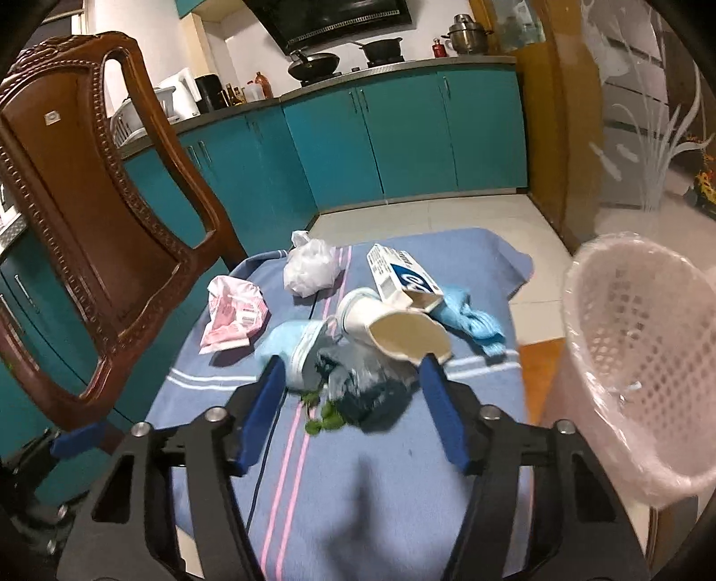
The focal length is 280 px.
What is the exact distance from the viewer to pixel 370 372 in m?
0.185

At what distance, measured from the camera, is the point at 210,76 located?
0.953m

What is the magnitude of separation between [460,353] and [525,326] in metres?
0.650

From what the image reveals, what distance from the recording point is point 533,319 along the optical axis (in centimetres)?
71.5

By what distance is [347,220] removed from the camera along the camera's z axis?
152.5cm

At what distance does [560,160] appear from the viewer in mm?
805

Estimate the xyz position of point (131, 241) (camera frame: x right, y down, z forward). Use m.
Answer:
(-0.290, -0.064, 0.267)

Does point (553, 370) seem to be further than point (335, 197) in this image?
No

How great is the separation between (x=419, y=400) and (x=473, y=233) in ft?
0.830

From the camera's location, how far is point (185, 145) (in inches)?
27.14

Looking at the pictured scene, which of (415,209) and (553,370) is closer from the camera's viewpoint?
(553,370)

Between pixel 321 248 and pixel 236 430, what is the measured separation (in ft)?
0.912

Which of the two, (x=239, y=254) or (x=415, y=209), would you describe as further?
(x=415, y=209)

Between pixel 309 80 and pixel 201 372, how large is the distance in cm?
165.3

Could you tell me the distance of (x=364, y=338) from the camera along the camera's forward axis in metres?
0.193

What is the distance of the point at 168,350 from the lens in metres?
0.319

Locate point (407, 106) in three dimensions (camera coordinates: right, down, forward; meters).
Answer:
(0.264, -0.914, 1.130)

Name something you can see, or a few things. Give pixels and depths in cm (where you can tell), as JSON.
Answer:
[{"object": "light blue rag", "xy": [470, 317], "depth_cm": 22.0}, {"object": "dark bag", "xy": [367, 384], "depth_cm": 18.0}, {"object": "cup", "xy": [394, 326], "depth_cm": 17.8}, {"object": "pink basket", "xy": [640, 357]}, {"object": "mask", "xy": [291, 349], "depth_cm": 22.9}]
